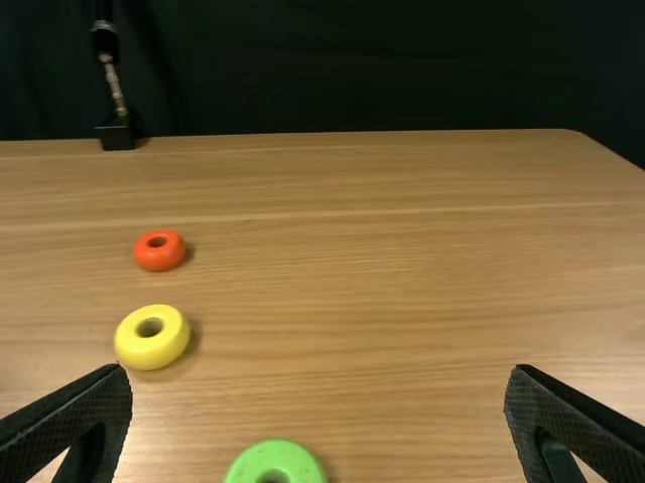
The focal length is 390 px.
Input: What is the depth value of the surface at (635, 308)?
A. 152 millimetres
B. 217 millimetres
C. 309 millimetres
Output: C
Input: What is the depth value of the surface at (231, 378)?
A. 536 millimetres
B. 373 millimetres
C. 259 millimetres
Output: C
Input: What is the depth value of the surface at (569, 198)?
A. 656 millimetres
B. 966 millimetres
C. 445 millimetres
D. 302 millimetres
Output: C
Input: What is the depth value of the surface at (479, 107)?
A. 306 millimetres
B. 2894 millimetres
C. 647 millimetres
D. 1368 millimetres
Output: C
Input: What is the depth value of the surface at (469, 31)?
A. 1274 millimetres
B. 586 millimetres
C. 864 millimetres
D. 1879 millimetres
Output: B
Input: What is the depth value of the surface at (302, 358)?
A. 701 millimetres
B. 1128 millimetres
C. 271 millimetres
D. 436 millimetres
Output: C
